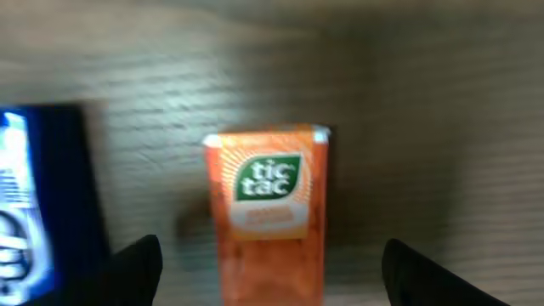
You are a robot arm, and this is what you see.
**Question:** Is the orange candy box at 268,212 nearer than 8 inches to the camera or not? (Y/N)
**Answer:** Y

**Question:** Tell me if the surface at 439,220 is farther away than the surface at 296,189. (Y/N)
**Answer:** Y

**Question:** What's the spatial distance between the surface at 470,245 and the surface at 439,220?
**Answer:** Roughly 0.7 inches

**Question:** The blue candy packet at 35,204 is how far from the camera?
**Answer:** Roughly 3.4 inches

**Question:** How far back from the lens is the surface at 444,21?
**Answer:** Roughly 3.8 inches

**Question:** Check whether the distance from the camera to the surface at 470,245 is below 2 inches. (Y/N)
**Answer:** N

